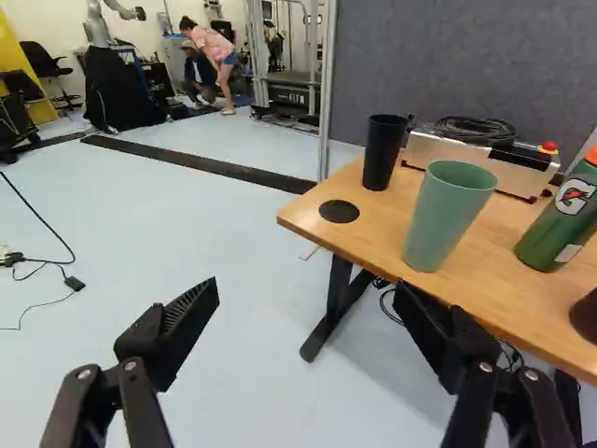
Operator: Relative to the camera, is the spot at column 255, row 352 nearer than the spot at column 160, row 266?
Robot: yes
Operator: camera distance: the spot at column 250, row 334 less than the spot at column 217, row 272?
Robot: yes
Operator: I'd like the distance from the camera to the spot at column 258, row 88. [centimetres] Digits only.
Robot: 330
Operator: How much distance separates the camera from the spot at column 275, row 324, in centimetres? Digits only.
Robot: 102
